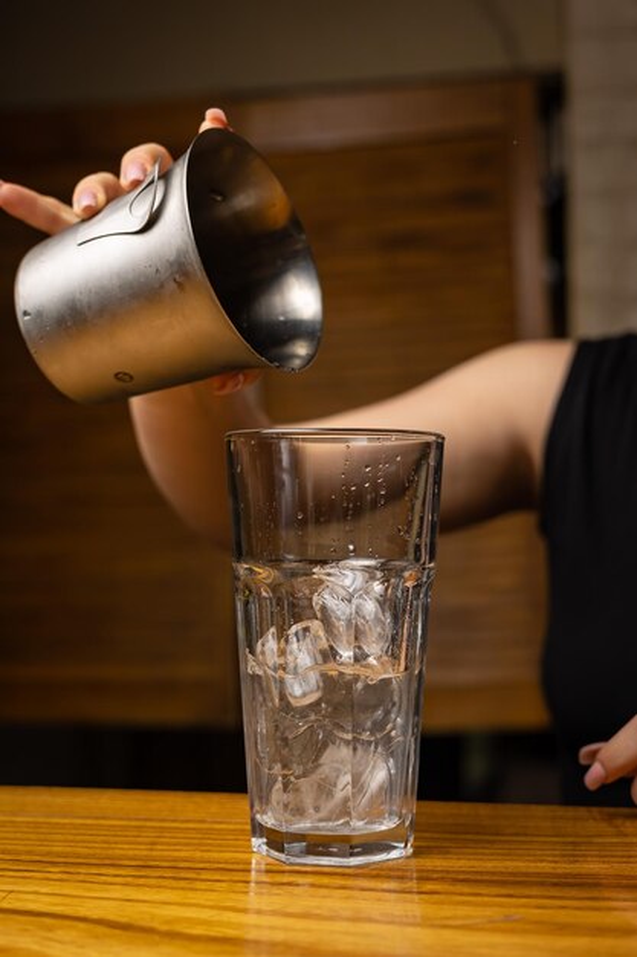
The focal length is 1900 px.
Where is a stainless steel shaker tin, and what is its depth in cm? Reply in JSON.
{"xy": [174, 280], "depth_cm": 72.4}
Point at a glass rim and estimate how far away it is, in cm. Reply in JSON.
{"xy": [336, 433], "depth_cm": 62.5}
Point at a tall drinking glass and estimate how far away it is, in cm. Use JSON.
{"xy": [332, 635], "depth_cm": 63.1}
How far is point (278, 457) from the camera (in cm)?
62.8
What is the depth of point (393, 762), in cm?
63.9
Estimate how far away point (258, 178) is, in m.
0.817
